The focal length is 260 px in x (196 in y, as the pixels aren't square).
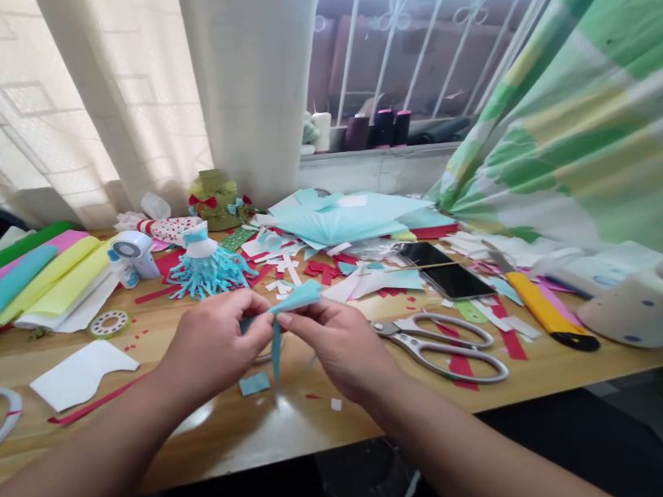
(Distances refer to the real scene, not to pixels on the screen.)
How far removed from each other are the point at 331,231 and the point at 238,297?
363 millimetres

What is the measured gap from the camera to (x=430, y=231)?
66.8 cm

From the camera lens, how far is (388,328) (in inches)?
15.31

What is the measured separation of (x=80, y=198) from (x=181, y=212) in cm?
22.7

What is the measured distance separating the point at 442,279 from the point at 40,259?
1.008 m

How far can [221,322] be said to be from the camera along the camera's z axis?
17.6 centimetres

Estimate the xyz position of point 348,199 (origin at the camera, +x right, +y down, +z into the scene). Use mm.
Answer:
(39, -166, 684)

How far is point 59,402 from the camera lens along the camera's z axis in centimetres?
22.0

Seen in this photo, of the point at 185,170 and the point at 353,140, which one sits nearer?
the point at 185,170

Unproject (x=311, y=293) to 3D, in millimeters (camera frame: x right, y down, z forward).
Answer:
(-19, 51, 231)

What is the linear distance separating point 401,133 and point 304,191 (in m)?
0.320

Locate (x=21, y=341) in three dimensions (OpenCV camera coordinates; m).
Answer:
(-0.432, 0.183, 0.262)

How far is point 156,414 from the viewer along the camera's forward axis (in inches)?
5.93

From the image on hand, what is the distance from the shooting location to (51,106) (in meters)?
0.300

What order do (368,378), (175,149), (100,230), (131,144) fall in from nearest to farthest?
1. (368,378)
2. (131,144)
3. (175,149)
4. (100,230)

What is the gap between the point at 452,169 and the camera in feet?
2.108

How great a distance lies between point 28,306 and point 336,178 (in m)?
0.753

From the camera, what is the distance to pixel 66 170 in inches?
14.36

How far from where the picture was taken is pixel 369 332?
0.229 m

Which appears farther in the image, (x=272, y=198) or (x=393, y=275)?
(x=272, y=198)

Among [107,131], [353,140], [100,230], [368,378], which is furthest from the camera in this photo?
[353,140]

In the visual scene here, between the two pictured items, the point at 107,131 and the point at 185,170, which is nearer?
the point at 107,131

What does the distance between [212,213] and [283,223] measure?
0.545ft
